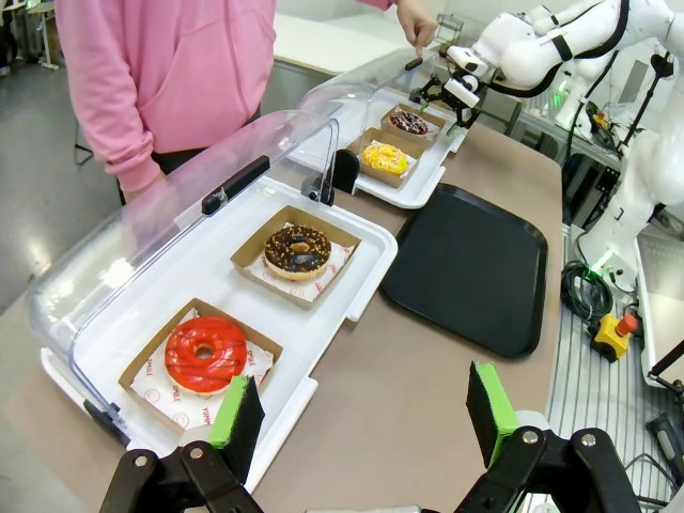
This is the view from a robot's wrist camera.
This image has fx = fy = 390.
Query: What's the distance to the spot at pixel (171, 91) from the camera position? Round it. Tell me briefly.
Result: Along the camera's viewing axis, the spot at pixel (171, 91) is 55 centimetres out.
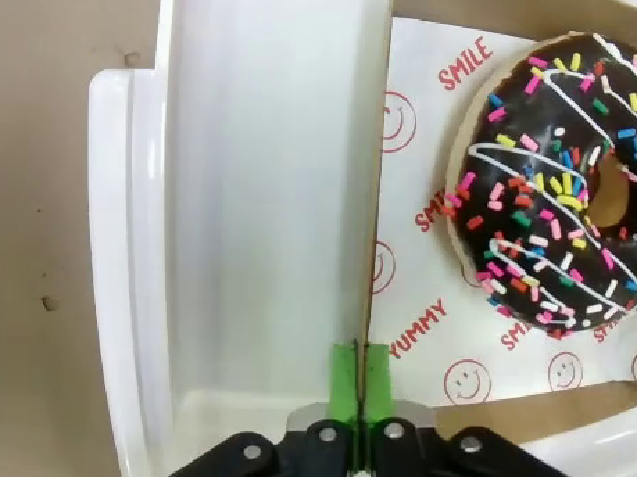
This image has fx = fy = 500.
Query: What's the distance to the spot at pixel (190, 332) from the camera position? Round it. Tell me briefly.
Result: Along the camera's viewing axis, the spot at pixel (190, 332) is 15 centimetres out.
